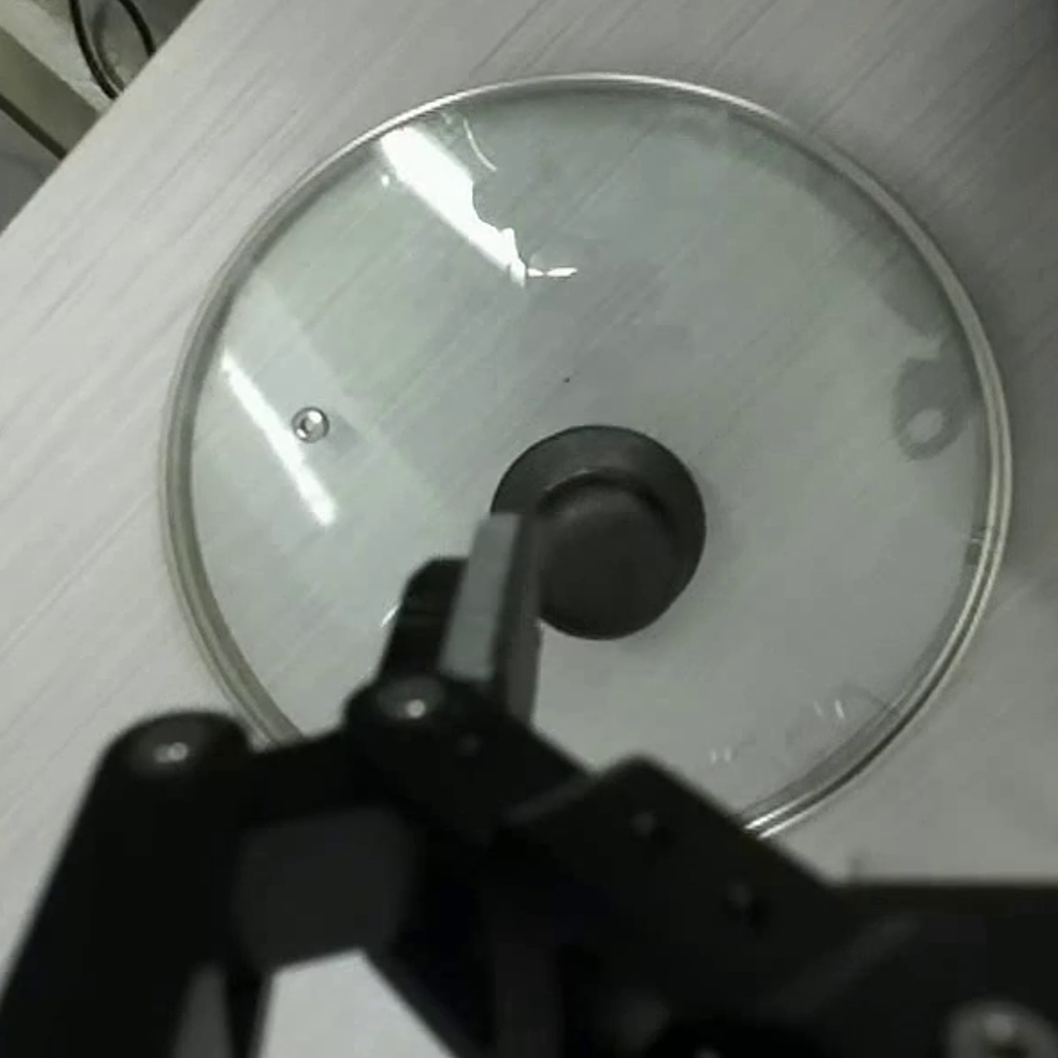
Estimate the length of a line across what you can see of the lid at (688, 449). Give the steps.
Real size ~ 25.0 cm
Edges: (189, 353), (1006, 511)
Size in the image = sqrt((1006 - 189)**2 + (511 - 353)**2) = 832 px
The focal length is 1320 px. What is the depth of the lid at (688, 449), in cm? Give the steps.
Depth = focal length * real size / size in the image = 1320 * 25.0 / 832 = 39.7 cm
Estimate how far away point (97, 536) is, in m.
0.395
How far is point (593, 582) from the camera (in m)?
0.340
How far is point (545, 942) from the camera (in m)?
0.094
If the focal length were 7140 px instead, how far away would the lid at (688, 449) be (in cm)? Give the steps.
Depth = focal length * real size / size in the image = 7140 * 25.0 / 832 = 214.5 cm
